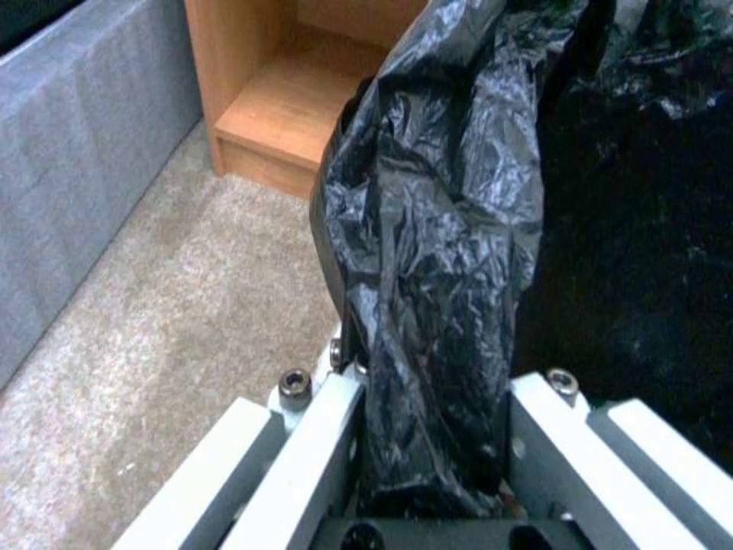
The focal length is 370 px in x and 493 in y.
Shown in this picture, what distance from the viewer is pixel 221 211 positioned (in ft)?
1.794

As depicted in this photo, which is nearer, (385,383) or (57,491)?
(385,383)

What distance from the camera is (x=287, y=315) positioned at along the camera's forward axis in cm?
47.1

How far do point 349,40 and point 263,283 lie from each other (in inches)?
16.95

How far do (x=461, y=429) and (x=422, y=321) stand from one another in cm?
2.2

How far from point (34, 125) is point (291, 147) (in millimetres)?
278

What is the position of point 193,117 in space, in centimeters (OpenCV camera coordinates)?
(-28.9, -19.4, 62.2)

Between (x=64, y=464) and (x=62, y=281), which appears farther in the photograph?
(x=62, y=281)

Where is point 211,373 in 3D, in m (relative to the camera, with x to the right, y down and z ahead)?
(-0.174, 0.086, 0.421)

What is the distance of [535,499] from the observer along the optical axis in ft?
0.290

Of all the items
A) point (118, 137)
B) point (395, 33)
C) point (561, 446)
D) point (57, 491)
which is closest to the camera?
point (561, 446)

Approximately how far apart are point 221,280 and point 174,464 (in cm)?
17.9

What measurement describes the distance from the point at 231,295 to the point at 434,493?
0.431m

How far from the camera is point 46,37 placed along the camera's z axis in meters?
0.387

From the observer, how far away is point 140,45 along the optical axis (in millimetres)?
473

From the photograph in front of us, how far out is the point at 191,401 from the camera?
1.318 ft

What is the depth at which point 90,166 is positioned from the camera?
1.405ft

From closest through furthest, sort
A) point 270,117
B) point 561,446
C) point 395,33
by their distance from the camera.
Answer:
point 561,446, point 270,117, point 395,33

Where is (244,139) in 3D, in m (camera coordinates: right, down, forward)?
(-0.174, -0.143, 0.535)

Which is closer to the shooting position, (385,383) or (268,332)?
(385,383)

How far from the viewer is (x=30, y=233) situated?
372 mm

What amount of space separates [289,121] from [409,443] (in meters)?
0.533

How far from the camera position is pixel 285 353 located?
17.51 inches
